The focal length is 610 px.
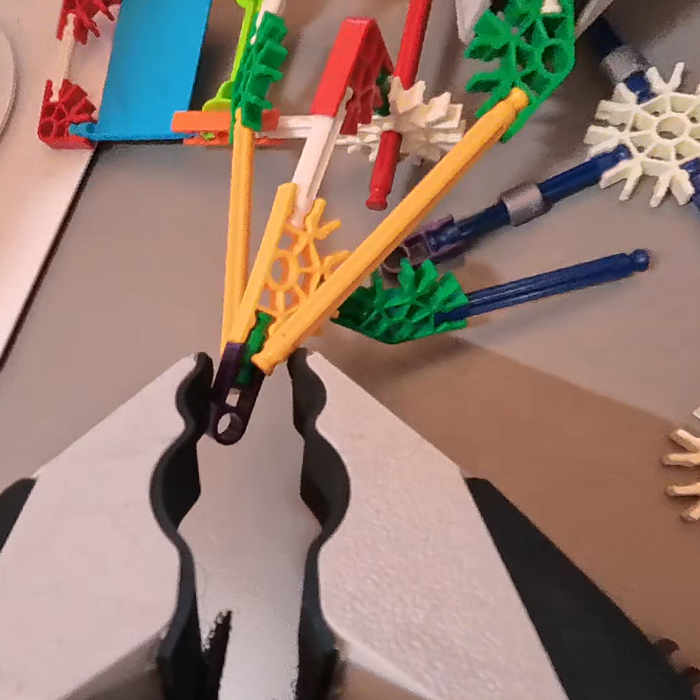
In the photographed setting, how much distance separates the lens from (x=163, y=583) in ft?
0.232

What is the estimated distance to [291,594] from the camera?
0.166 metres

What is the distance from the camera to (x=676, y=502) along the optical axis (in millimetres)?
160

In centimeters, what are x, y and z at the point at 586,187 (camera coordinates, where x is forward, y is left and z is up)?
(18.6, -6.2, 4.2)

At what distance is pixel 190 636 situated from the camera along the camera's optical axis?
0.238 feet

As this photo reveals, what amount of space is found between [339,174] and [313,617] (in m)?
0.160

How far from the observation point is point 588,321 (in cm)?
17.7

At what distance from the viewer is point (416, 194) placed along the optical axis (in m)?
0.144

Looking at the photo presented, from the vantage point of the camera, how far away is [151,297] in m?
0.202

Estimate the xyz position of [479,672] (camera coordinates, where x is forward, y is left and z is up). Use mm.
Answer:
(66, -14, -36)

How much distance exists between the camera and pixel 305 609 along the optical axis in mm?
72

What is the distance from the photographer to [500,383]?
17.6 cm

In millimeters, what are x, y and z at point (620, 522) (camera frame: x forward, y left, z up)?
(160, -65, -44)
